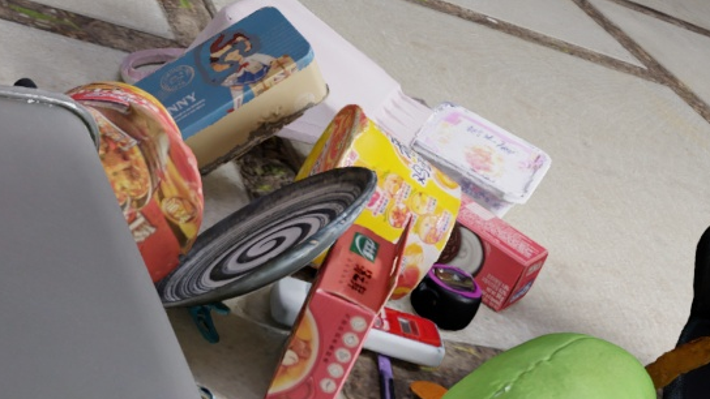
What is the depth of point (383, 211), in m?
0.899
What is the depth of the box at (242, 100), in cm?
97.6
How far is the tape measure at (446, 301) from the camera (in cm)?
98.4
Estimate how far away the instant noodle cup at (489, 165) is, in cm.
122.6
